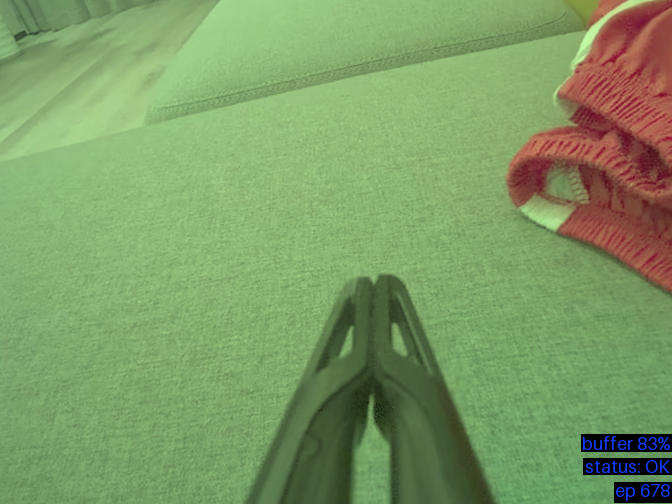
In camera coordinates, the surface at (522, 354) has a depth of seventeen centimetres.
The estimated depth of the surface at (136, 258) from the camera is twenty-five centimetres.
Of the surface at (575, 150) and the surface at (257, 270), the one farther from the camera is the surface at (257, 270).
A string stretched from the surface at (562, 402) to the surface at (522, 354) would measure two centimetres.
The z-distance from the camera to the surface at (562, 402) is fifteen centimetres.
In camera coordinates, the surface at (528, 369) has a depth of sixteen centimetres.
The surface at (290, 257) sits twenty-three centimetres from the camera.
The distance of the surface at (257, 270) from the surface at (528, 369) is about twelve centimetres.
